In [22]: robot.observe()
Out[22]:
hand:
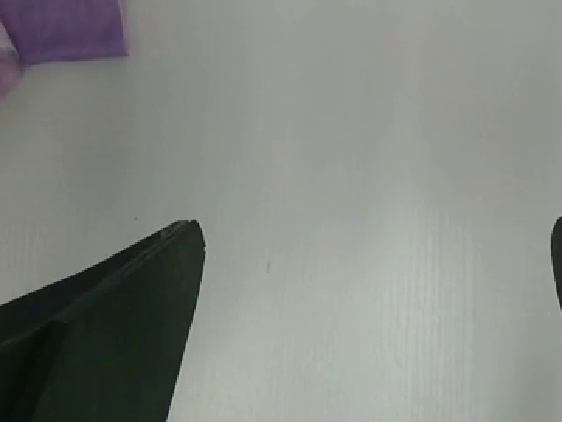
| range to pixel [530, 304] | 0.415 m. |
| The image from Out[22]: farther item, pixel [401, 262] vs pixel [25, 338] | Pixel [401, 262]. |
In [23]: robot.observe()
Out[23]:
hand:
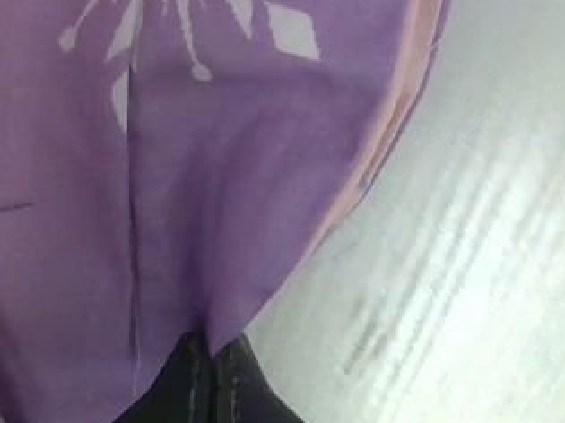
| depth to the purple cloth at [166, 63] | 0.122 m. |
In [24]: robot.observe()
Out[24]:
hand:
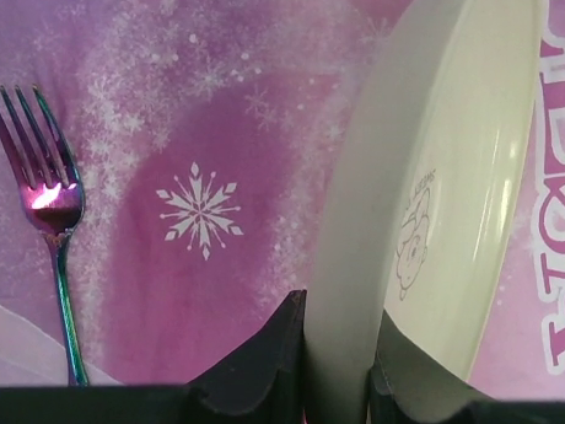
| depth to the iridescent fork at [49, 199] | 0.226 m. |
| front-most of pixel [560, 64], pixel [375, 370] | Pixel [375, 370]. |
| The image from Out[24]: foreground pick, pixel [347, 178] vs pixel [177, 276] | Pixel [347, 178]. |
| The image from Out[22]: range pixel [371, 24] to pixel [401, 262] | 0.160 m. |
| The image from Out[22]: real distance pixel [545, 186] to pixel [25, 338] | 0.395 m. |
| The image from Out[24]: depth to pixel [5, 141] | 0.222 m. |
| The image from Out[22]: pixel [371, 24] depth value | 0.393 m. |
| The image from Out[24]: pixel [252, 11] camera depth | 0.224 m. |
